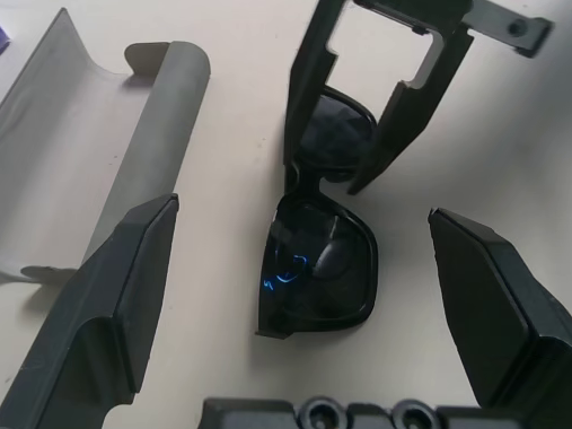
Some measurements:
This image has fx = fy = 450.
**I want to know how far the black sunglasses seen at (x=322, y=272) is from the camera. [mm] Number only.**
212

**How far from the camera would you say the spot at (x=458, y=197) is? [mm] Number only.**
236

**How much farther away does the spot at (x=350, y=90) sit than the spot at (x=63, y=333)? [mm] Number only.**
208

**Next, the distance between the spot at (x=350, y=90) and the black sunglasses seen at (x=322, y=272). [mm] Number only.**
129

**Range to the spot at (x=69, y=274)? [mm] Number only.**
215

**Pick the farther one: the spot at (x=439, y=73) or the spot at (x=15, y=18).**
spot at (x=15, y=18)

